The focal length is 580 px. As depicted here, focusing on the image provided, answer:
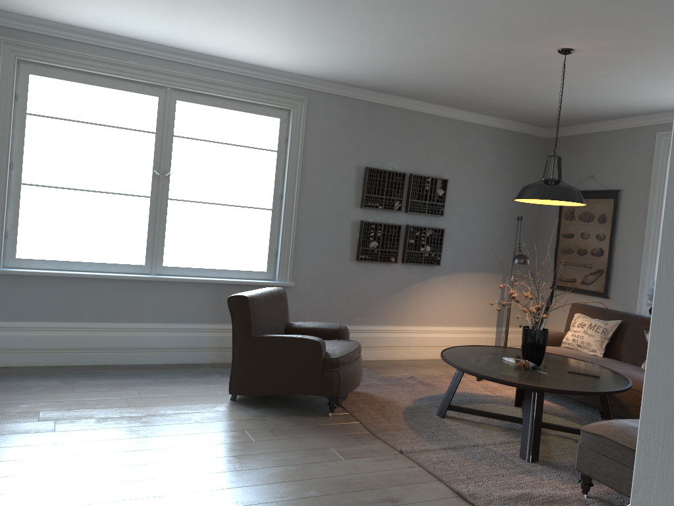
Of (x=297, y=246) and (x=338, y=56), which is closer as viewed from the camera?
(x=338, y=56)

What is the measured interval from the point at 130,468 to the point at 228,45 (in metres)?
3.29

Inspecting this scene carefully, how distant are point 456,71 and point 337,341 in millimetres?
2444

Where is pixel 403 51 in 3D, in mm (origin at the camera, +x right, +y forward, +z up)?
(509, 4489, 1517)

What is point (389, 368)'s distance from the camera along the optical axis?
5.81 meters

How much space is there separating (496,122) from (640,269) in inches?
85.7

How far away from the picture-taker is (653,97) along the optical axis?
5106 millimetres

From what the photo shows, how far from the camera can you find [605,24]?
3586 millimetres

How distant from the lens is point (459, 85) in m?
5.32

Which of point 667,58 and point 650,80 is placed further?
point 650,80

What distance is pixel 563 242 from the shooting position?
6641mm

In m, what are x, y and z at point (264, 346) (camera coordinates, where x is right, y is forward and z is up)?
(-0.52, 4.20, -0.70)

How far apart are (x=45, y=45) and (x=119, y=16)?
759mm

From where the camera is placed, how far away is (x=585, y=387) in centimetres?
368

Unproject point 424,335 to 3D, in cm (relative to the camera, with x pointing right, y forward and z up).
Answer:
(95, 639, -94)

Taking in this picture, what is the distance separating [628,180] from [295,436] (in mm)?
4398

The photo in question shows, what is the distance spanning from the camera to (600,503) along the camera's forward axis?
122 inches

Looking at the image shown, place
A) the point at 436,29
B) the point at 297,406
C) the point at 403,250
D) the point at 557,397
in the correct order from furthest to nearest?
the point at 403,250 → the point at 557,397 → the point at 297,406 → the point at 436,29

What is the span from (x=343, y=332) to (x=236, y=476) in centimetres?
186

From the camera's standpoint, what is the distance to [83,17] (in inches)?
173

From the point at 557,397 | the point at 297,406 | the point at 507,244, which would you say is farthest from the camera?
the point at 507,244

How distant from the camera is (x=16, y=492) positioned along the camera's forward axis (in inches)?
105
